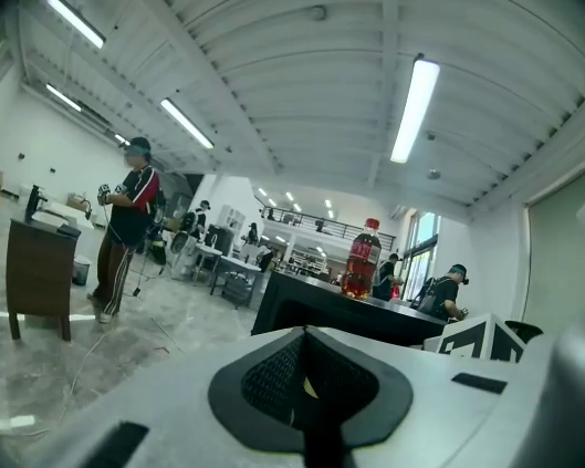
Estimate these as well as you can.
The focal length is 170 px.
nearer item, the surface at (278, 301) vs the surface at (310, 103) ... the surface at (278, 301)
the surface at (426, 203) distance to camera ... 2.38 m
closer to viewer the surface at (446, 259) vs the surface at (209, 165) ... the surface at (446, 259)
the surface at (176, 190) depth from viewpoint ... 4.58 m
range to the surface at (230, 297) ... 3.03 m
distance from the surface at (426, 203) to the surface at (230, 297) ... 3.98 m
